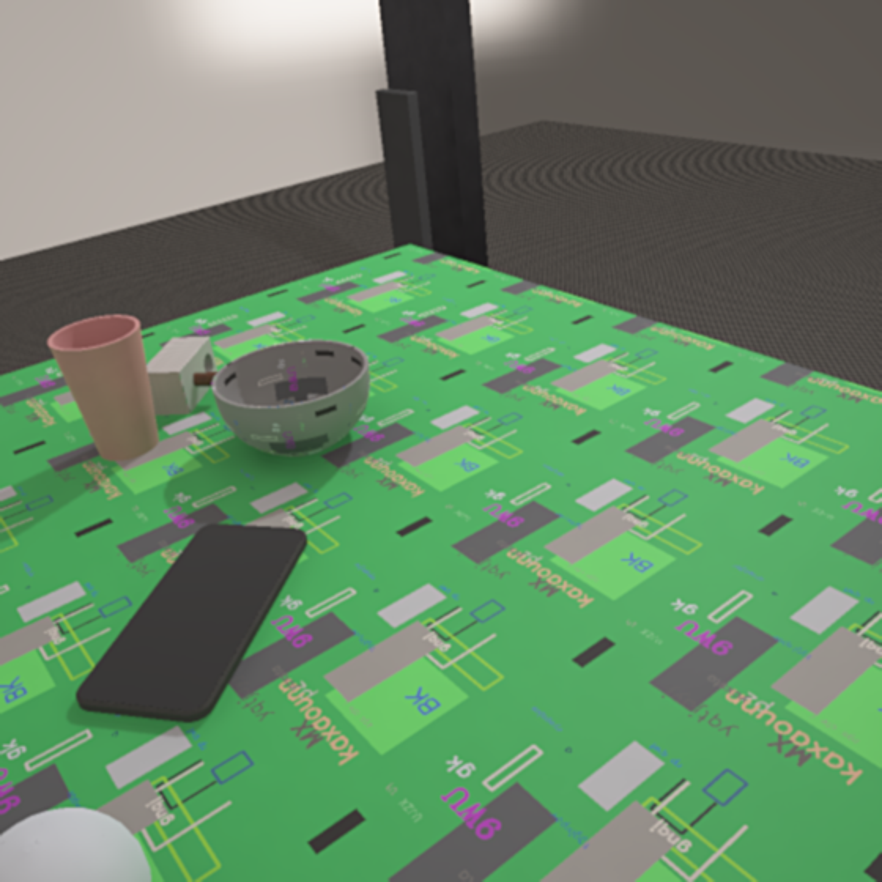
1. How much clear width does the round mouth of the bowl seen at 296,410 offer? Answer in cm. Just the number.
11.3
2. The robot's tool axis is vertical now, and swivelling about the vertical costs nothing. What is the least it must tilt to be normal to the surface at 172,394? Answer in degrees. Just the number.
90
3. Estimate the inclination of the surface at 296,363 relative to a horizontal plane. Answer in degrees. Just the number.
81
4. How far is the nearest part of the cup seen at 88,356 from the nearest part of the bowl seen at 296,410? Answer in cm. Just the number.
5.5
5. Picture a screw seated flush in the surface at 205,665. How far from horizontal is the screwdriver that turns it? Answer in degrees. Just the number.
90
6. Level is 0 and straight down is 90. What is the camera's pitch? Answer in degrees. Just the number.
30
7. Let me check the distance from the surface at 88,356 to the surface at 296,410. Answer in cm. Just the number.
15.9
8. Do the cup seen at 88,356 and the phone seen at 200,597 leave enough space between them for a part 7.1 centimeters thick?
Yes.
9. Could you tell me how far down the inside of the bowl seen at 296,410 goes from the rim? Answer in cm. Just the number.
5.0
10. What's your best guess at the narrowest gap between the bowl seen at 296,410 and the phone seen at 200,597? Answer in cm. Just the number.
7.6
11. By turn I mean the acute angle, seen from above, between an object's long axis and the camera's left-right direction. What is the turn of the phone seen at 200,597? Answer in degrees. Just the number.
78
